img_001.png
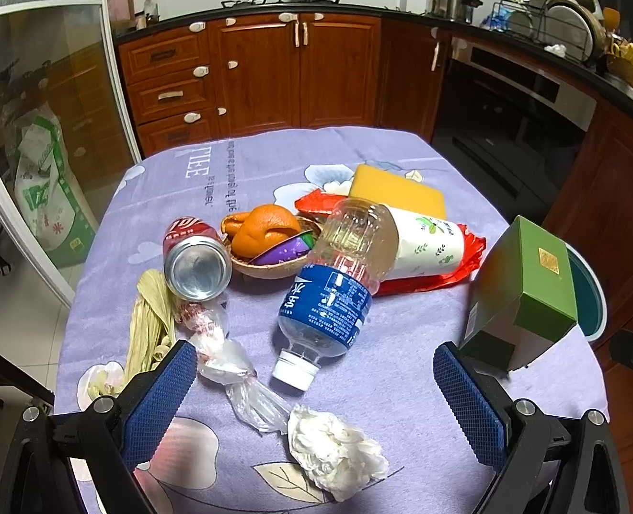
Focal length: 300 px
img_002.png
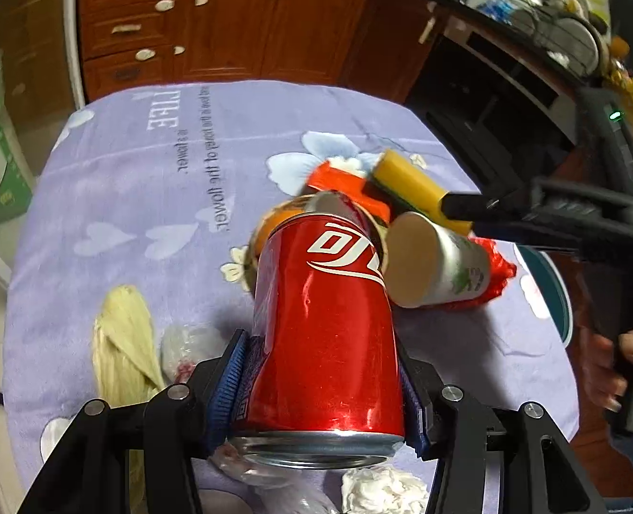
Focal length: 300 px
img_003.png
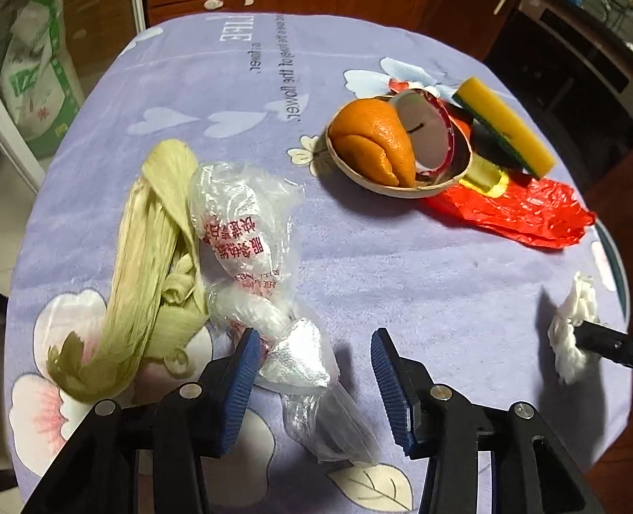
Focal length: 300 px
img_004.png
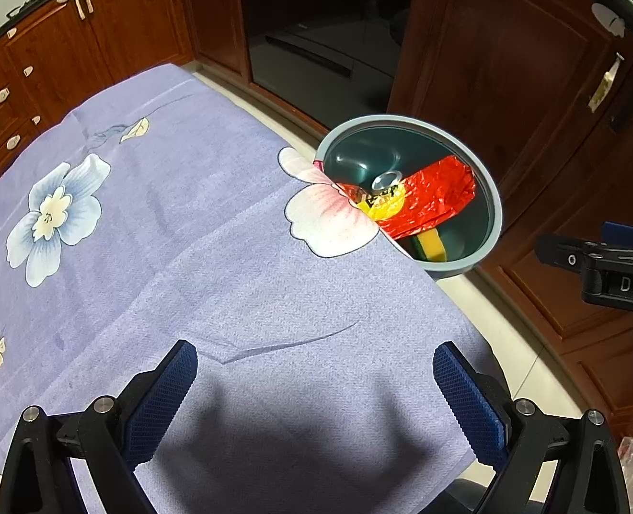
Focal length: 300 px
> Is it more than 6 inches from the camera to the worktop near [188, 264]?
yes
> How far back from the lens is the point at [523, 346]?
25.1 inches
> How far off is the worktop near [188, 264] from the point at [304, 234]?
3.4 inches
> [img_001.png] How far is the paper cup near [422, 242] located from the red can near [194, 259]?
7.2 inches
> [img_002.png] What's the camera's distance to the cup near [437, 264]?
7.3 inches
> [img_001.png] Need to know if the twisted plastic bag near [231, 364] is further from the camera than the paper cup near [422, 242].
no
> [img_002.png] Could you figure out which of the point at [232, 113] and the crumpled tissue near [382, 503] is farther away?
the point at [232, 113]
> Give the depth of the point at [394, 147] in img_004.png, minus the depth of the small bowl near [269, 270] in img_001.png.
5.9 inches
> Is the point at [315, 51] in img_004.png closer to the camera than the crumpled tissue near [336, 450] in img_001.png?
no
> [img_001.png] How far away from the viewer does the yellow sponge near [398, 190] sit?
12.4 inches
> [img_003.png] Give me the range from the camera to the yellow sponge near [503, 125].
7.9 inches
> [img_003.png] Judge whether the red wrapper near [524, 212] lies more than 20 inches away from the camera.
no
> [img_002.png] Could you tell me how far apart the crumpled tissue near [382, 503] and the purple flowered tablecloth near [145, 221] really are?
10.9 inches
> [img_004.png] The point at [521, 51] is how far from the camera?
11.0 inches
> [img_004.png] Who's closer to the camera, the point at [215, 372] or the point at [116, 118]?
the point at [215, 372]
